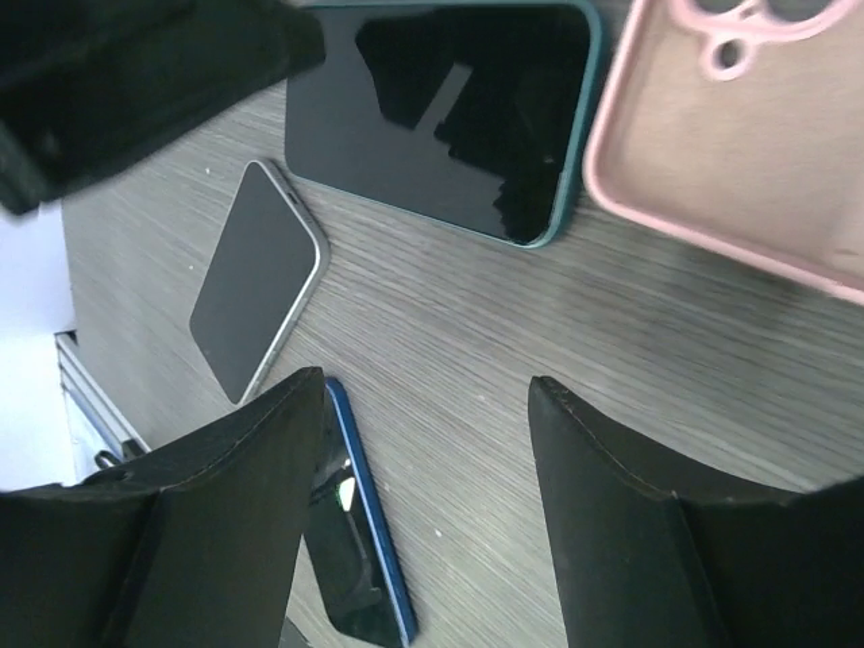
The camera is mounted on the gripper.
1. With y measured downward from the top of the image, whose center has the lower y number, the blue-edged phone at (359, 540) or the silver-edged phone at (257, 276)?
the silver-edged phone
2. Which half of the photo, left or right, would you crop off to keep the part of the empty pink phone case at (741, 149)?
left
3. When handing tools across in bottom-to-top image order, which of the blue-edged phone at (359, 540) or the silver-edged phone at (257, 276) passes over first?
the blue-edged phone
